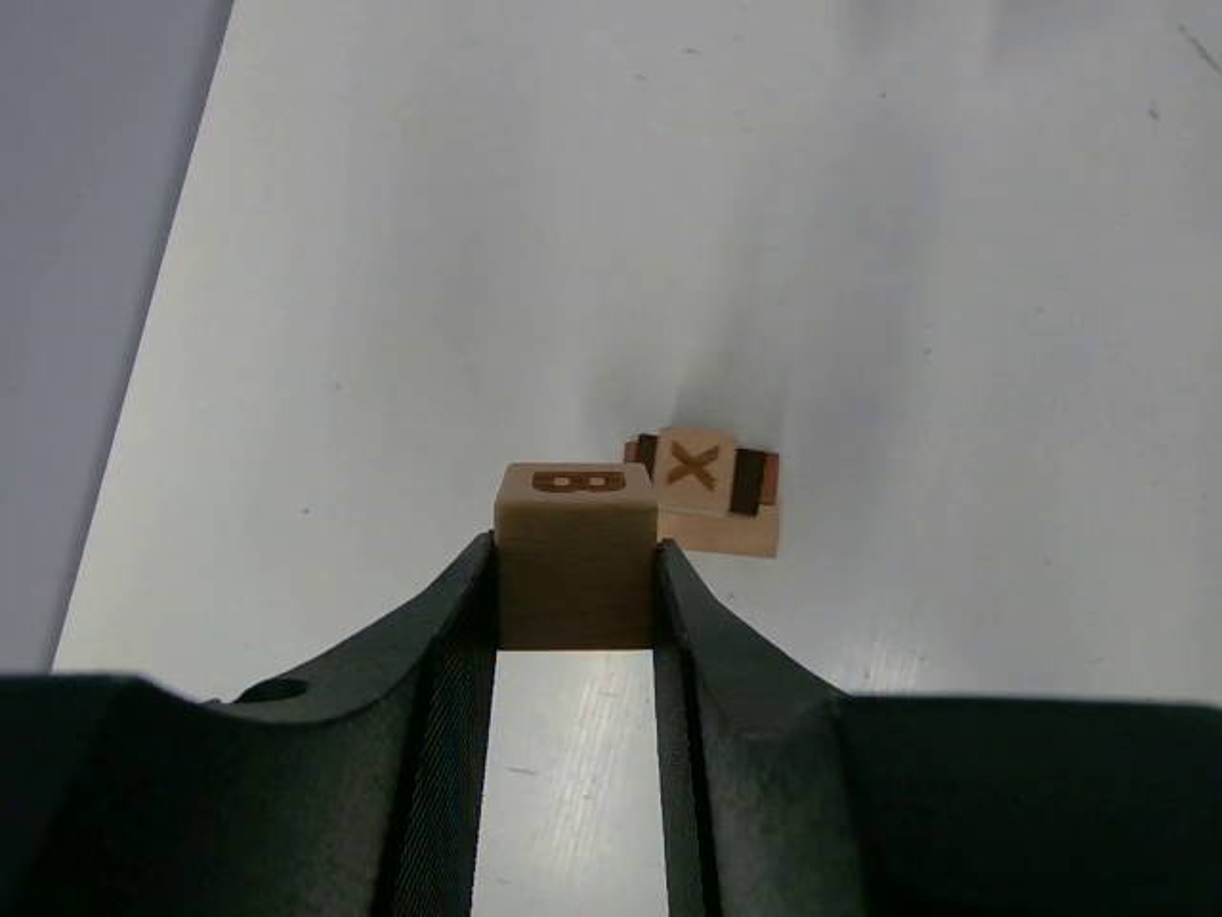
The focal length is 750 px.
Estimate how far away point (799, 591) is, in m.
0.436
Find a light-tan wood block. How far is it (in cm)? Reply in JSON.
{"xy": [575, 535], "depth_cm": 13.6}
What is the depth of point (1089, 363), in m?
0.430
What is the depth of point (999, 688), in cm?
41.7
